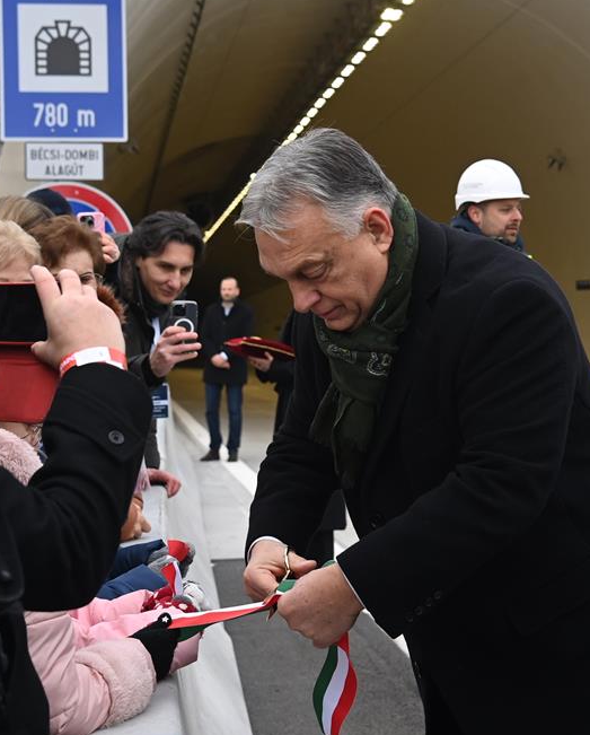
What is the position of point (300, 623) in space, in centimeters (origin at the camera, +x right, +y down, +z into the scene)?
(1, 58, 259)

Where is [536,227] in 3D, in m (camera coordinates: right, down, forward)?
(4.49, -2.60, 21.48)

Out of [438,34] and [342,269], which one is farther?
[438,34]

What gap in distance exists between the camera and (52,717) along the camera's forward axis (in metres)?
2.86

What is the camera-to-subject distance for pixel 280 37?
2066cm

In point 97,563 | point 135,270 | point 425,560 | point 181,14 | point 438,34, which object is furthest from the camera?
point 438,34

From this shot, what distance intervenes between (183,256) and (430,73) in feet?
52.2

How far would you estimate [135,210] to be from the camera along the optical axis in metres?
35.5

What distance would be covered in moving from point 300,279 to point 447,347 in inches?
14.6

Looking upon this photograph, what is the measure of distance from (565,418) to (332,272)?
2.00ft

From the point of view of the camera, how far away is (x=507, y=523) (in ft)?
7.94

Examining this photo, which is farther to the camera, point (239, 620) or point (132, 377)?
point (239, 620)

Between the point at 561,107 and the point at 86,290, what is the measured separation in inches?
665

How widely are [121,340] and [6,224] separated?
1528 mm

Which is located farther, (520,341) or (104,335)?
(520,341)

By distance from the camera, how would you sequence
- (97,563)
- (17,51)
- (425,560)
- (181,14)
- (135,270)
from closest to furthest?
(97,563) → (425,560) → (135,270) → (17,51) → (181,14)

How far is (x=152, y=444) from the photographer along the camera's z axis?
6.72m

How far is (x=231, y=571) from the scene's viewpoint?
322 inches

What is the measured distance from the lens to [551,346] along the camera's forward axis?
8.05 ft

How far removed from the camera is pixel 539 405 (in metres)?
2.43

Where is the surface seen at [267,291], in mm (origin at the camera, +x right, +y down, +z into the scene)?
(-1105, -3083, 47071)

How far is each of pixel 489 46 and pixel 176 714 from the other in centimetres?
1660

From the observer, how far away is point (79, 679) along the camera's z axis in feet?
9.69
